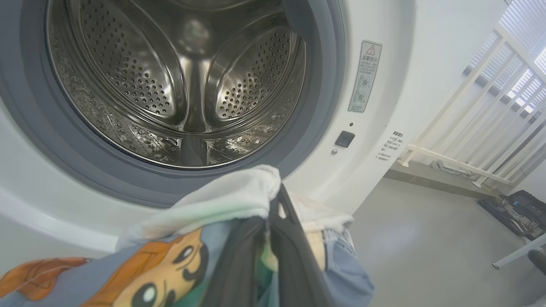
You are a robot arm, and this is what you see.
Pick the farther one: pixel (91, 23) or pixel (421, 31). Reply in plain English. Pixel (91, 23) sits farther back.
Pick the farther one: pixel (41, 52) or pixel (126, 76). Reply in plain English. Pixel (126, 76) sits farther back.
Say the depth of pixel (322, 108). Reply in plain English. I'd estimate 27.8 centimeters.
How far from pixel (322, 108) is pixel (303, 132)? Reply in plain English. Straight line: 3.8 centimeters.
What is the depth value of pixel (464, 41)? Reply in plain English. Somewhere near 25.0 centimeters.
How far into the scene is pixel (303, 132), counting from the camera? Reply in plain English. That's 29.7 centimeters.
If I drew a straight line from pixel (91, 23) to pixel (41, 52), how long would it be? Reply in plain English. About 30.2 centimeters, straight-line.
